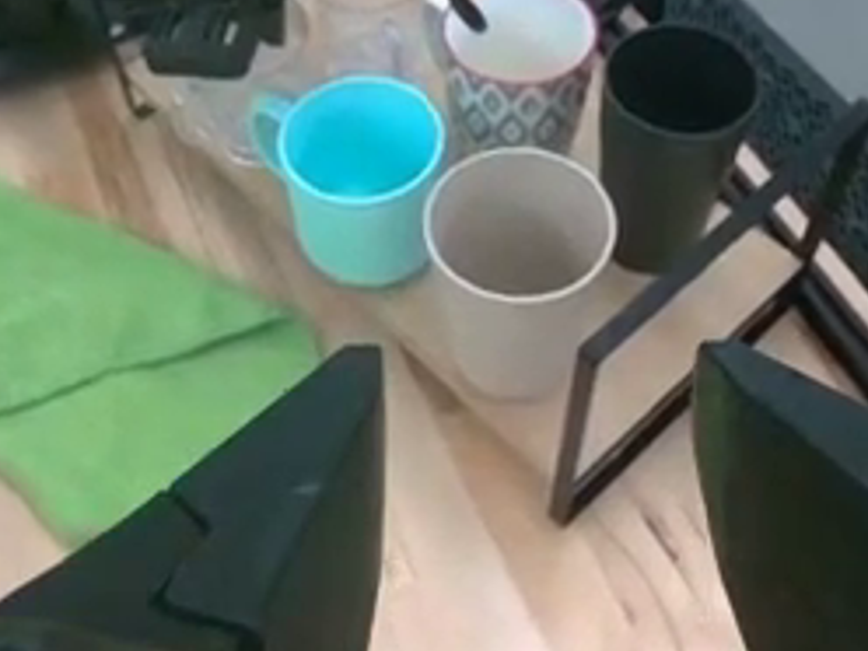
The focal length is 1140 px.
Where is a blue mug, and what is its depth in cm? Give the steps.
Position in the image: (351, 134)
Opposite edges: (348, 78), (348, 285)
Size in the image = 285 - 78 = 207 px
Physical size ~ 11.3 cm
Distance = focal length * physical size / size in the image = 1140 * 11.3 / 207 = 62.2 cm
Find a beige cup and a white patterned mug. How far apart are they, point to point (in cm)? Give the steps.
Beige cup: pixel (516, 204), depth ~ 55.4 cm
White patterned mug: pixel (523, 61), depth ~ 61.2 cm
Gap across the image ~ 7.7 cm
Depth gap = 61.2 - 55.4 = 5.8 cm
Distance = sqrt(gap across the image**2 + depth gap**2) = sqrt(7.7**2 + 5.8**2) = 9.6 cm
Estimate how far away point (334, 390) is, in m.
0.093
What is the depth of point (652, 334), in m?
0.620
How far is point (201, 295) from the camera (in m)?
0.684
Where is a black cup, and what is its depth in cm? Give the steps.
Position in the image: (680, 99)
Opposite edges: (604, 141), (732, 157)
Size in the image = sqrt((732 - 604)**2 + (157 - 141)**2) = 129 px
Physical size ~ 6.3 cm
Distance = focal length * physical size / size in the image = 1140 * 6.3 / 129 = 55.7 cm
